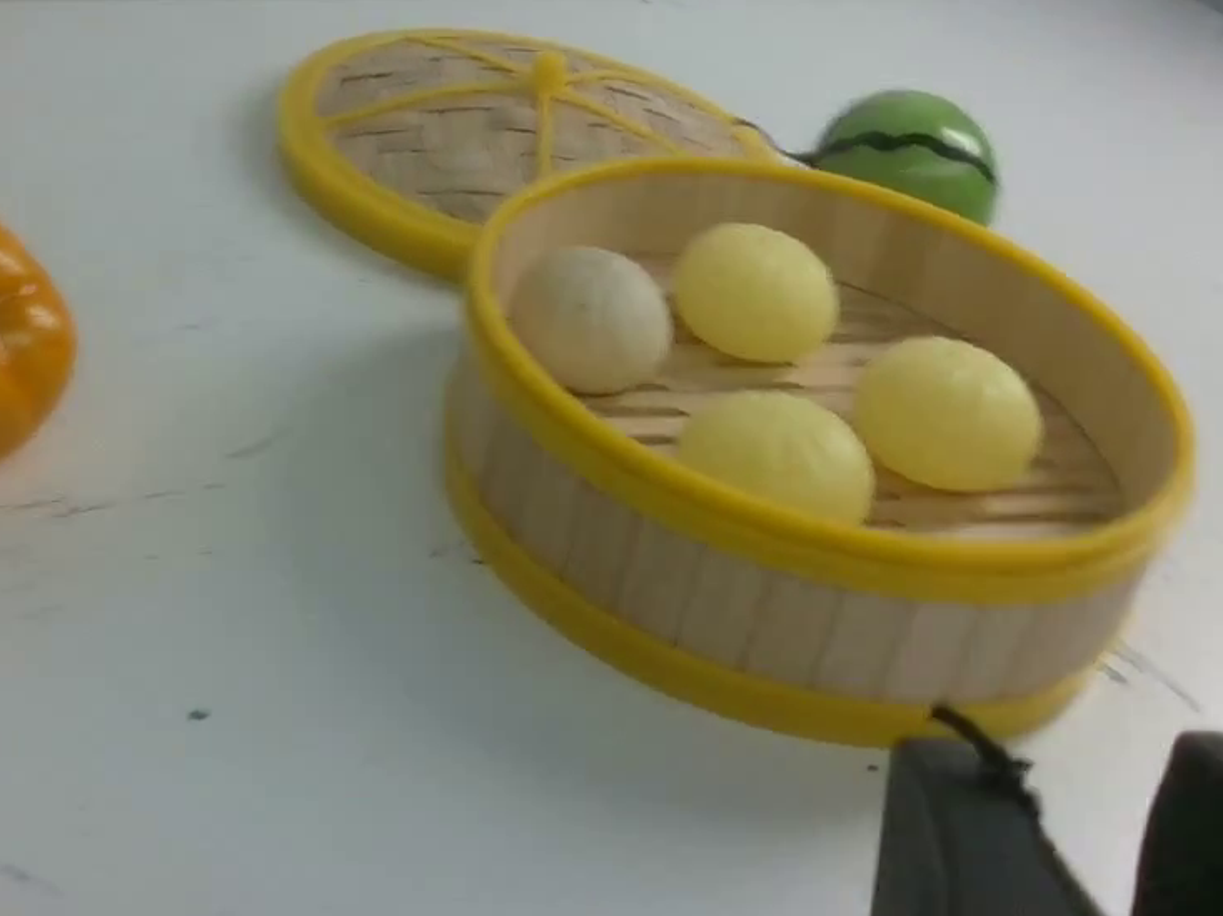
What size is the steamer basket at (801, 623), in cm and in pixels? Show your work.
Real span ≈ 19.2 cm
Edges: (467, 326), (1141, 578)
Apparent span = √((1141 - 467)² + (578 - 326)²) = 720 px
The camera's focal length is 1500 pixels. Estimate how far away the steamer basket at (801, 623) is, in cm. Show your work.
Depth = focal length × real span / apparent span = 1500 × 19.2 / 720 = 40.0 cm
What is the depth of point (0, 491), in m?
0.423
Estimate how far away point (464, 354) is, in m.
0.438
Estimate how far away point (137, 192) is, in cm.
57.5
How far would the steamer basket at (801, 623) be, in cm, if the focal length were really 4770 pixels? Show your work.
Depth = focal length × real span / apparent span = 4770 × 19.2 / 720 = 127.2 cm
